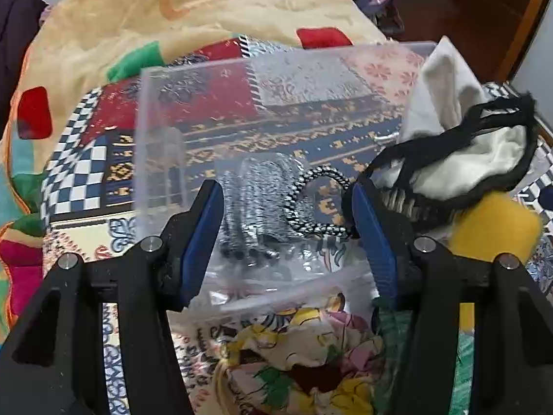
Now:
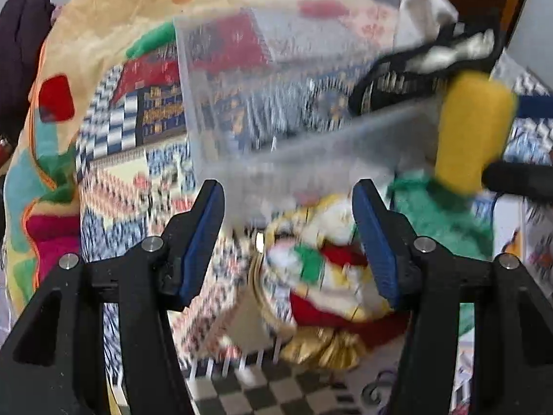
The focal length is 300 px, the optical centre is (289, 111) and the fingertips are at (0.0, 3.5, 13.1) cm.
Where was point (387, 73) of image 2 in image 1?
[394, 188]
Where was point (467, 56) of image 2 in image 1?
[495, 172]
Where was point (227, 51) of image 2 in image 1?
[213, 89]
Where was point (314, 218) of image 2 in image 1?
[285, 339]
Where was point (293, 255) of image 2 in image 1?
[259, 379]
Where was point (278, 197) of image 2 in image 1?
[249, 307]
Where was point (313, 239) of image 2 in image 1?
[281, 364]
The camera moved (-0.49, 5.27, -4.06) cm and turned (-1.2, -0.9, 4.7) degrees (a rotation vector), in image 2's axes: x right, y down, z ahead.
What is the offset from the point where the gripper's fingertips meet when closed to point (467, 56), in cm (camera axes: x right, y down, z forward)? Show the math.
Same point in image 1: (495, 172)
Lens distortion: too large to triangulate
Depth ≈ 15.7 cm
Right of the camera ≈ 10.9 cm
Down from the camera ≈ -3.3 cm
Offset = (right, down, depth) − fingertips = (10.9, -3.3, 15.7) − (0.0, 3.5, 13.1) = (10.9, -6.8, 2.6) cm
Is that point where the fingertips would close? no
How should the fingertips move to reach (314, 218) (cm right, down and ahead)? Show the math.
Same point in image 1: (285, 339)
Lens distortion: too large to triangulate
Depth ≈ 16.5 cm
Right of the camera ≈ 1.4 cm
Down from the camera ≈ 6.2 cm
Offset = (right, down, depth) − fingertips = (1.4, 6.2, 16.5) − (0.0, 3.5, 13.1) = (1.4, 2.7, 3.4) cm
Is that point where the fingertips would close? no
